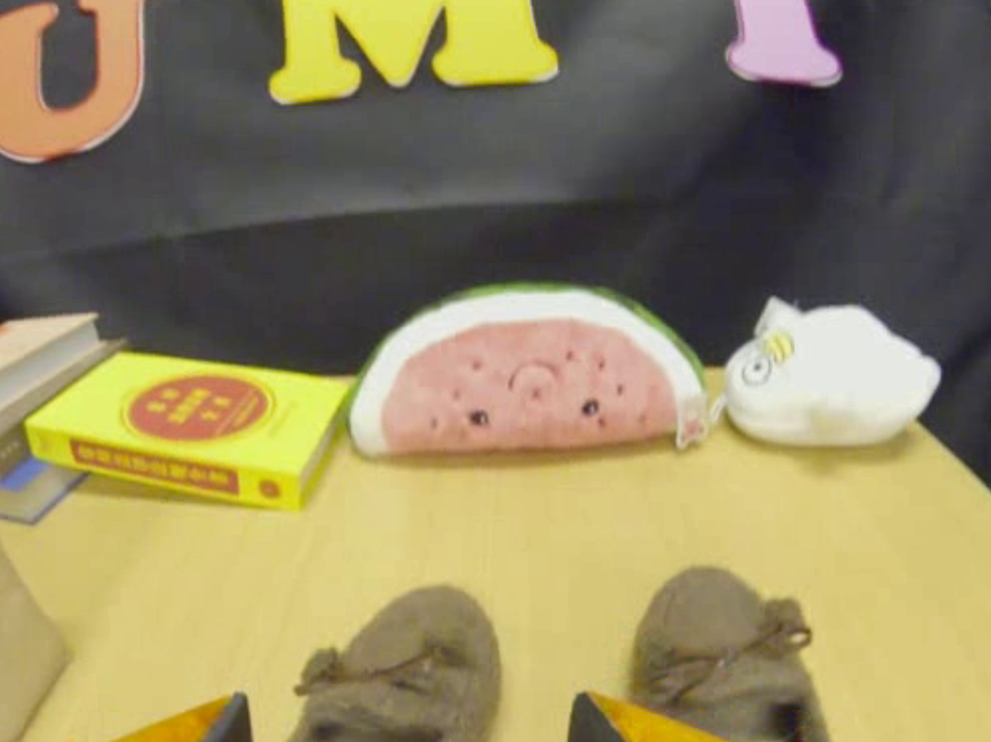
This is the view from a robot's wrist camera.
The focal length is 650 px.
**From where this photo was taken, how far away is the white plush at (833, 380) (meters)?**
0.46 m

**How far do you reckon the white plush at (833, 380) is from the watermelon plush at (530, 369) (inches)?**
10 in

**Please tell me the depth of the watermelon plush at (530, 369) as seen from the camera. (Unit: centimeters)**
50 cm

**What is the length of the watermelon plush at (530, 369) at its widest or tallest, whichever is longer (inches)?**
11 in

